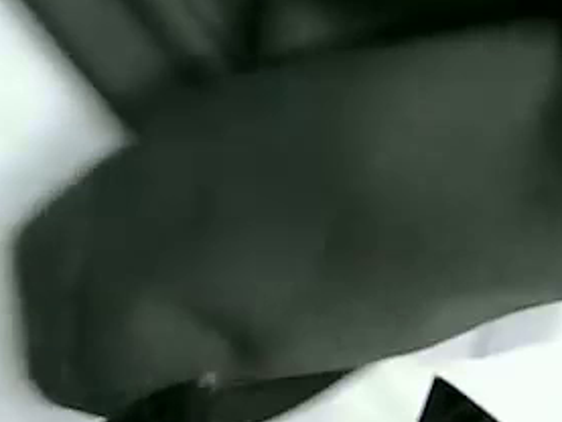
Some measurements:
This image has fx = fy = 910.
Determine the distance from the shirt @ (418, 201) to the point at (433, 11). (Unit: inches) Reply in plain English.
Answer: It comes to 1 in.
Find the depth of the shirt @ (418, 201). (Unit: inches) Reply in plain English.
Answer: I'd say 5 in.
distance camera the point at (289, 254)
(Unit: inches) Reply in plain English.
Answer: The depth is 5 in.
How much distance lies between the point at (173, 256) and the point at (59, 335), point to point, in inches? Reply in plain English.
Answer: I'd say 1 in.
